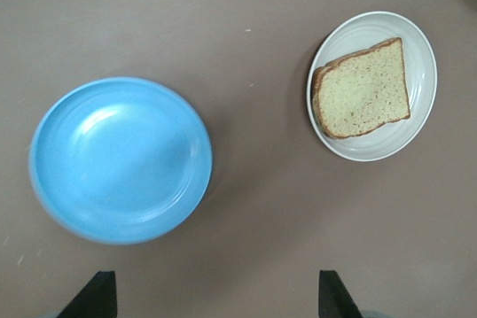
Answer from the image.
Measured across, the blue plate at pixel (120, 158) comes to 20.0 cm.
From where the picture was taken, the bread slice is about 45.0 cm away.
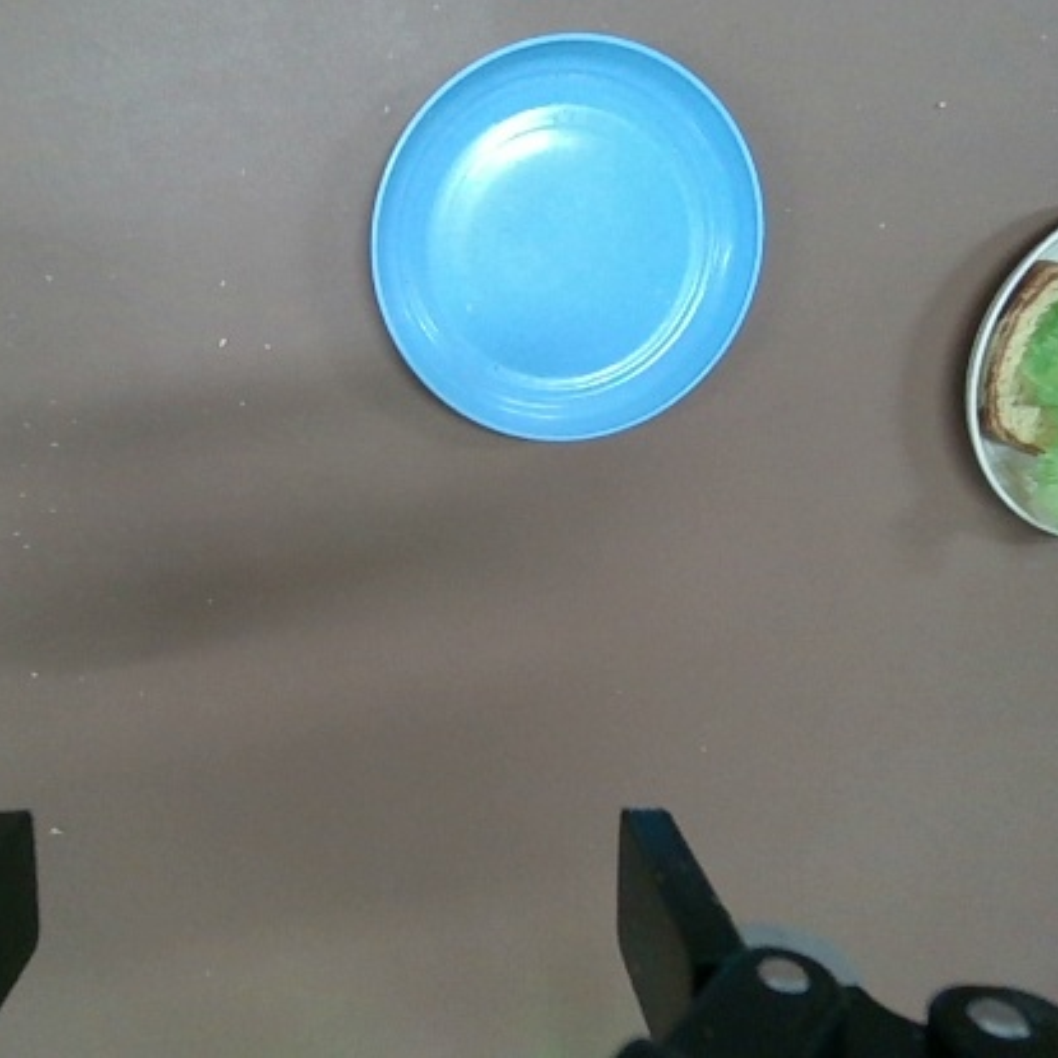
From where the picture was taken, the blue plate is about 49.9 cm away.
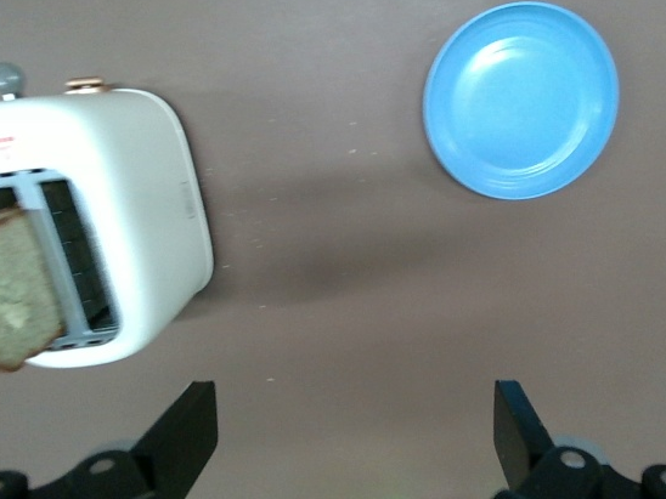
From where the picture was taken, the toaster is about 34.8 cm away.
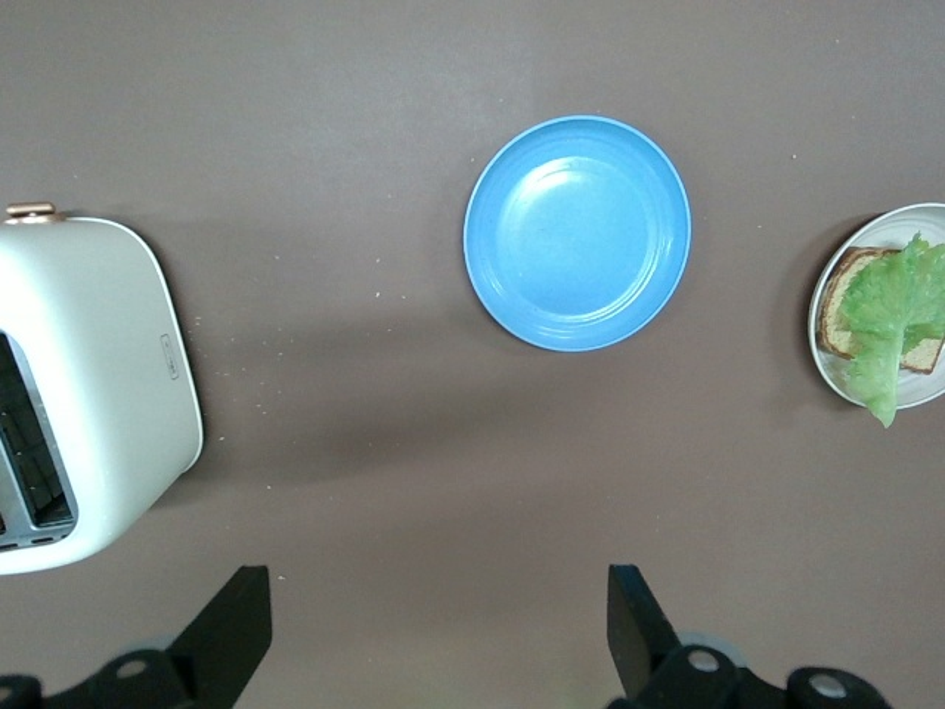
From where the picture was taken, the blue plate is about 50.4 cm away.
